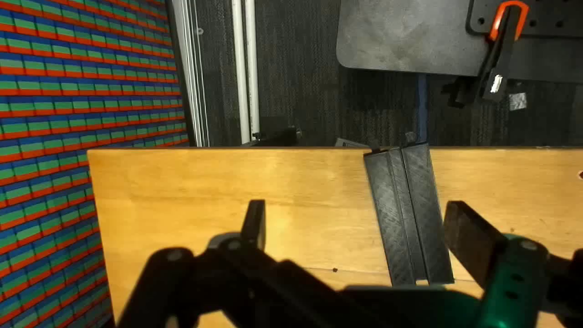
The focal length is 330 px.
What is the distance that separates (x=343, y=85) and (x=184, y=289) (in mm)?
1112

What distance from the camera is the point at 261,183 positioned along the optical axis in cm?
39.8

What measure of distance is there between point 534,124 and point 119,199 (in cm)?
113.8

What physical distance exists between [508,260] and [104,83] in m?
0.921

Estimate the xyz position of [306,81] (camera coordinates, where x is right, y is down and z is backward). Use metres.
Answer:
(0.046, -0.299, -1.172)

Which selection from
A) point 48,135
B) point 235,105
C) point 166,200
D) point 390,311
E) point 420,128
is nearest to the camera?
point 390,311

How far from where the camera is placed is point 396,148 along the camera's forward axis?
1.132ft

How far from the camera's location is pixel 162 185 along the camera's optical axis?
427 millimetres

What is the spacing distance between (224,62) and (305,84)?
318mm

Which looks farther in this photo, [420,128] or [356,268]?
[420,128]

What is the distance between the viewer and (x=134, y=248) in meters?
0.455

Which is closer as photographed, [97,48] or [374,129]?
[97,48]

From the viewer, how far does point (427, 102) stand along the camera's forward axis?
1085 millimetres

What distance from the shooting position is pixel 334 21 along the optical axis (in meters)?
1.105

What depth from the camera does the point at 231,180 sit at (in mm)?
407

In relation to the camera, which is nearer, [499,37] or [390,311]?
[390,311]

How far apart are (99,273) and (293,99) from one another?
787mm

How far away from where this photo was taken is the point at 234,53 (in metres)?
1.217

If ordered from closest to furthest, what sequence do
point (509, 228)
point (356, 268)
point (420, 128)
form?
point (509, 228), point (356, 268), point (420, 128)

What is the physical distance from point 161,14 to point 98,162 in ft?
2.592

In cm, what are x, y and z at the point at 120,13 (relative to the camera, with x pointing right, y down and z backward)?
(-45.5, -40.1, -87.9)

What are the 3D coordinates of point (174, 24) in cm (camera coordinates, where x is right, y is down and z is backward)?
(-39.4, -47.2, -111.0)

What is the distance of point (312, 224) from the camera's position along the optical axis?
1.294 ft
